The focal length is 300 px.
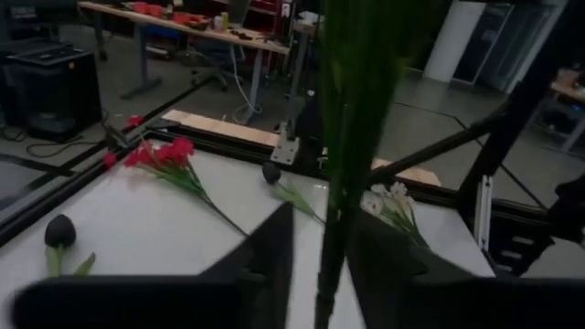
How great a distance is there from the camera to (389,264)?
0.066m

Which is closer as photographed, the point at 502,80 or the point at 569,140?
the point at 569,140

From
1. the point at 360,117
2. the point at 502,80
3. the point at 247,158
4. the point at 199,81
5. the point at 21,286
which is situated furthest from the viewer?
the point at 502,80

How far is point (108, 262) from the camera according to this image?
0.385 metres

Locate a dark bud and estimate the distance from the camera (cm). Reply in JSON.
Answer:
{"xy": [271, 172], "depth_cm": 61.1}

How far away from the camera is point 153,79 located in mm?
3408

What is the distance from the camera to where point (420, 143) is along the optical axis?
3.380 m

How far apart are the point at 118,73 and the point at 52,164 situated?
1925 millimetres

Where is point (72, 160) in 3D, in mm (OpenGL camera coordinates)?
(-1478, 46, -1953)

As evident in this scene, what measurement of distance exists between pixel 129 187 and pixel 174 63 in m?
4.159

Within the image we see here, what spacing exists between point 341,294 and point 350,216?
0.382m

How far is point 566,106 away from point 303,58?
13.633ft

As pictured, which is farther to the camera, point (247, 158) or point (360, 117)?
point (247, 158)

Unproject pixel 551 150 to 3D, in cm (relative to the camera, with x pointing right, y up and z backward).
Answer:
(359.1, 23.8, -408.7)

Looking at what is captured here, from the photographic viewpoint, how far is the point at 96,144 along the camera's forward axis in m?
2.157

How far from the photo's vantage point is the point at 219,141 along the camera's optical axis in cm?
70.6

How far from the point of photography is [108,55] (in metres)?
3.849

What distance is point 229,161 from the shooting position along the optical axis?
65.9 centimetres
